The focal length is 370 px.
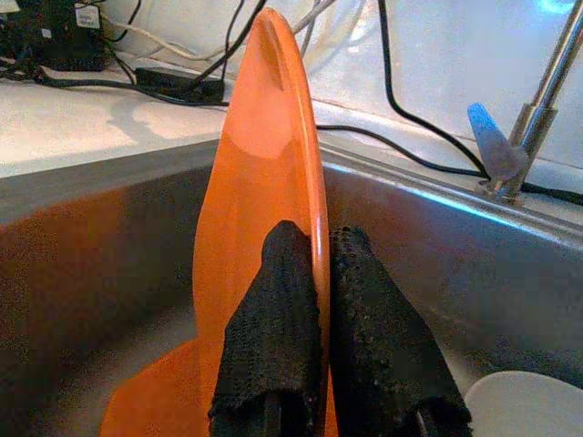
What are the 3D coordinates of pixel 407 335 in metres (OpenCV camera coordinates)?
(0.020, 0.021, 0.062)

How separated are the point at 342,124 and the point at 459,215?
0.198m

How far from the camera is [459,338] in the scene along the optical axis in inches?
14.09

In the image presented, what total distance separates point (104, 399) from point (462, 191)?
35.1 cm

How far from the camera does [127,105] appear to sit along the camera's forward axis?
0.467 m

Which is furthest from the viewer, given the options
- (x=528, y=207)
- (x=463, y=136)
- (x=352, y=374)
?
(x=463, y=136)

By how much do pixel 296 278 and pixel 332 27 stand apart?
442mm

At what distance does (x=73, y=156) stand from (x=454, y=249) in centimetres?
34.1

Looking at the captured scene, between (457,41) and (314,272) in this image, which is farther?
(457,41)

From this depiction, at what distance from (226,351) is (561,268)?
1.069 feet

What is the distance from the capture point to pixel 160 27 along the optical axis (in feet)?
1.957

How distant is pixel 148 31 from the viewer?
0.612 meters

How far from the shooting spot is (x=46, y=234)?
0.224 m

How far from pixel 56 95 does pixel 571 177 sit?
23.54 inches

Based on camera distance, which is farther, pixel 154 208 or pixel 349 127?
pixel 349 127

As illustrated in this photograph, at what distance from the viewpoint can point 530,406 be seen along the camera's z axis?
283 mm

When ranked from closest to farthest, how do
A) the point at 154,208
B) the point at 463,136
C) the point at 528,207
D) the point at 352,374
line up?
the point at 352,374, the point at 154,208, the point at 528,207, the point at 463,136

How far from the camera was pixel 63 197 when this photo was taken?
235 millimetres

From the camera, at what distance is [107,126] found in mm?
383

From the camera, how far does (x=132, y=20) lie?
0.617 m

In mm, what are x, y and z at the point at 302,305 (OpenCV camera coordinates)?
(2, 17, 66)

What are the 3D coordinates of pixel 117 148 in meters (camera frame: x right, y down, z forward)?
(-0.155, -0.058, 0.325)

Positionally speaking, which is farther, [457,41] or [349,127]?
[349,127]
